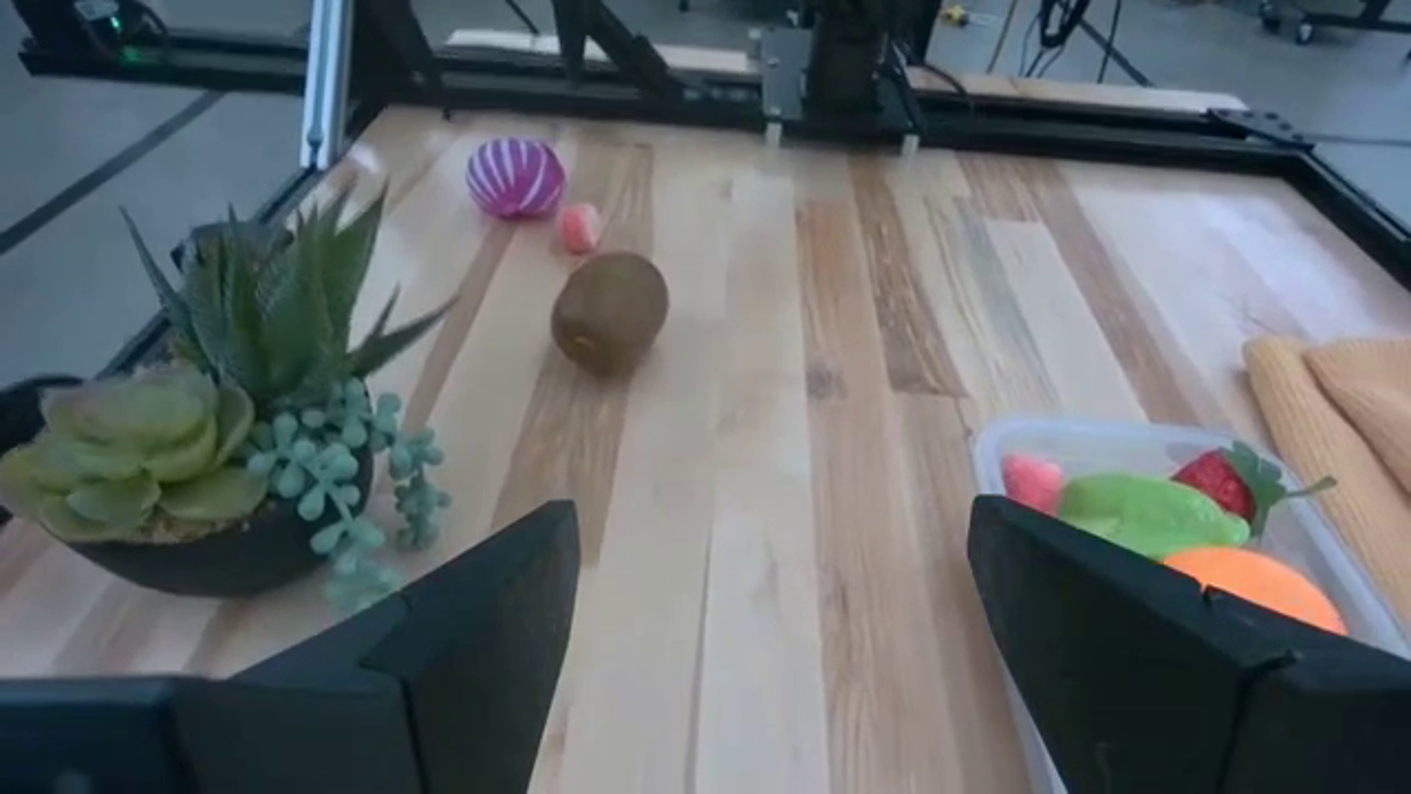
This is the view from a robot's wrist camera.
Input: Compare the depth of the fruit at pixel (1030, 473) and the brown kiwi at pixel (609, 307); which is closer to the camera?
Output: The fruit.
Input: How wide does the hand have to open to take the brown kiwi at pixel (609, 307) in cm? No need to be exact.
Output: 5 cm.
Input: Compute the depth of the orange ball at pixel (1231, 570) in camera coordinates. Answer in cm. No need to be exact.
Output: 20 cm.
